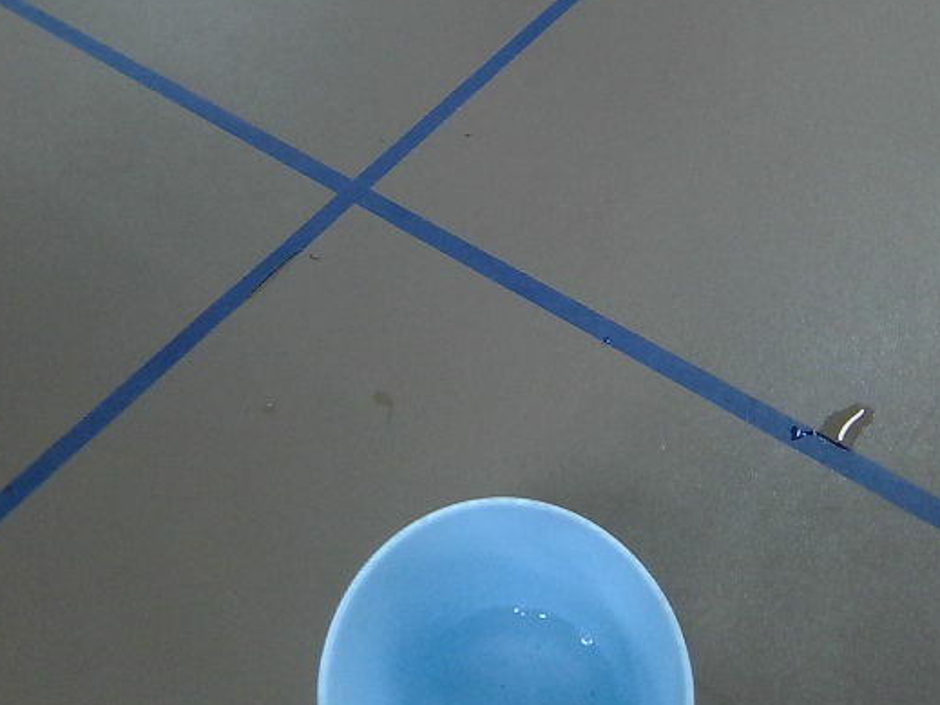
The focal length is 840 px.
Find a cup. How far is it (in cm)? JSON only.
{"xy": [502, 611], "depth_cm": 23.6}
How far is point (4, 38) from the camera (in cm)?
46.8
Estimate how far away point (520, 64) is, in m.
0.417
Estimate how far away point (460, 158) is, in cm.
38.1
